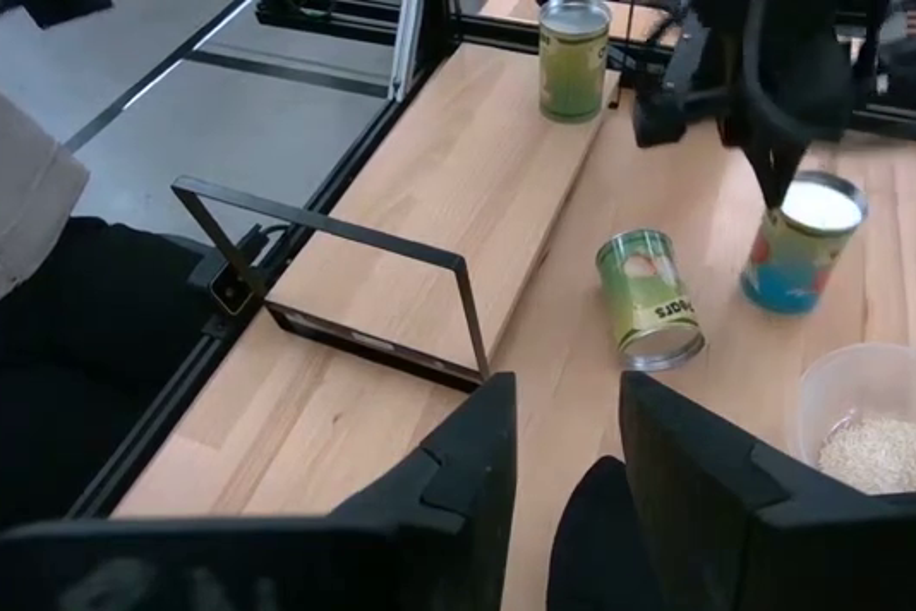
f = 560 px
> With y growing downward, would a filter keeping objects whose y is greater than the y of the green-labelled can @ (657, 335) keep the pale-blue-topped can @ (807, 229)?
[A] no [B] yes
[A]
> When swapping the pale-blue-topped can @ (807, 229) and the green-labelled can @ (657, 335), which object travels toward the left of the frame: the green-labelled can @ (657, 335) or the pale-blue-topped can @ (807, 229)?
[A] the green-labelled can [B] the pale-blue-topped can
[B]
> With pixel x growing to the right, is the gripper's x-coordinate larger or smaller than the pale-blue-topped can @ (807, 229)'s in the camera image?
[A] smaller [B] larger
[A]
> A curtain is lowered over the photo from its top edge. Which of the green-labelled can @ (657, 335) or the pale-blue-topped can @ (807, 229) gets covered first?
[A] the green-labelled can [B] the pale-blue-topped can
[B]
